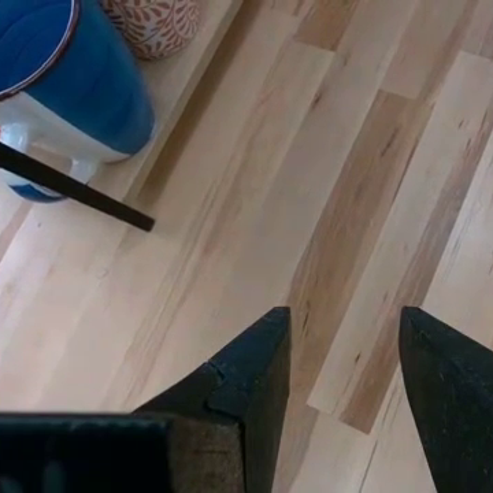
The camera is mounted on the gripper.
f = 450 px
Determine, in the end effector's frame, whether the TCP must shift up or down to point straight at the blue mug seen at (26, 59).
up
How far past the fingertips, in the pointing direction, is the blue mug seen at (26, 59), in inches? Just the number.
6.8
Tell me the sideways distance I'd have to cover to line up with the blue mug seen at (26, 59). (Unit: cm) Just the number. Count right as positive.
-17.2
